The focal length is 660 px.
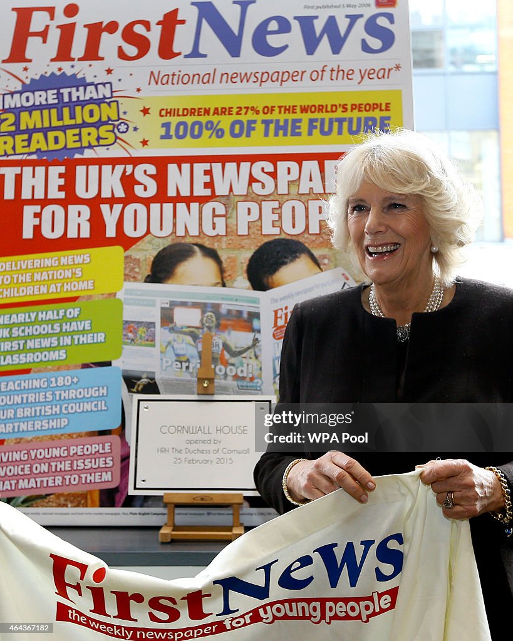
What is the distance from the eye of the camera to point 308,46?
8.32ft

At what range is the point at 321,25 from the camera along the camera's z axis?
254 cm

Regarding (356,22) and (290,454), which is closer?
(290,454)

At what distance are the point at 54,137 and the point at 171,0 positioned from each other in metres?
0.70

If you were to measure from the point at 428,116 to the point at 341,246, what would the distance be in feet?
6.89

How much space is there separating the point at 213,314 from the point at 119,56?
107 centimetres

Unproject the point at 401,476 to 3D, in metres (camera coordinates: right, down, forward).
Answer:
(0.27, 0.29, 1.23)

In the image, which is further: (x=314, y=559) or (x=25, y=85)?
(x=25, y=85)

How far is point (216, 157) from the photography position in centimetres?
255

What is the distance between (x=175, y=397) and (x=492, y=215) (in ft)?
6.20

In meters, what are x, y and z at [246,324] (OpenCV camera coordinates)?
(-0.04, 0.02, 2.46)

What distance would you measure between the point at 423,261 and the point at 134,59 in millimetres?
1650

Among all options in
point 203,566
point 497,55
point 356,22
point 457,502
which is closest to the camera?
point 457,502

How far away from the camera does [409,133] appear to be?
1506 mm

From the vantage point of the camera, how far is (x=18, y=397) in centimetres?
247

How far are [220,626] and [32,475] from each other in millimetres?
1435

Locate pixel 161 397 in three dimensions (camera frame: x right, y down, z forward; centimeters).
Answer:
(-34, 28, 237)

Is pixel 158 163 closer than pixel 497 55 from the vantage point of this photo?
Yes

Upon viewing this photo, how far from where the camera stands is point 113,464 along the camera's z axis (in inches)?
95.0

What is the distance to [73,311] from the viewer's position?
8.24ft

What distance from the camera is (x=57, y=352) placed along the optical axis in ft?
8.18

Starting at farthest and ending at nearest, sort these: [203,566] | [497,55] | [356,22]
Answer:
1. [497,55]
2. [356,22]
3. [203,566]

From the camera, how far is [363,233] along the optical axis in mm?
1442
